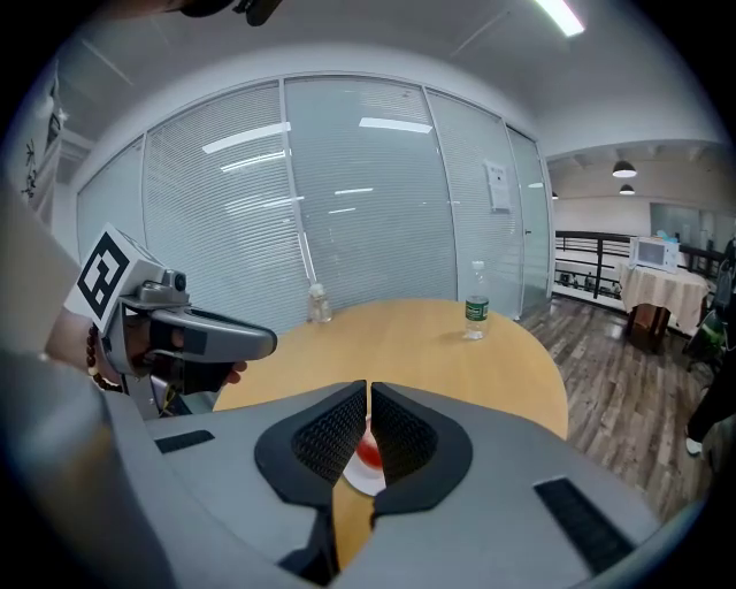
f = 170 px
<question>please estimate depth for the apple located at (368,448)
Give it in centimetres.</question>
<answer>18.7 cm or so.</answer>
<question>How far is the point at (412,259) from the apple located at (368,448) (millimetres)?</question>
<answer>About 1121 mm.</answer>
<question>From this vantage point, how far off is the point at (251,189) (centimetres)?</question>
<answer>Maybe 78.6 cm.</answer>
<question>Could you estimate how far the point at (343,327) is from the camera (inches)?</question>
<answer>28.9 in, roughly.</answer>
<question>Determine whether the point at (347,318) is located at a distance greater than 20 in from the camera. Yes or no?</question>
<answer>yes</answer>
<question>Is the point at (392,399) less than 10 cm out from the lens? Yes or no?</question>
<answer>yes</answer>
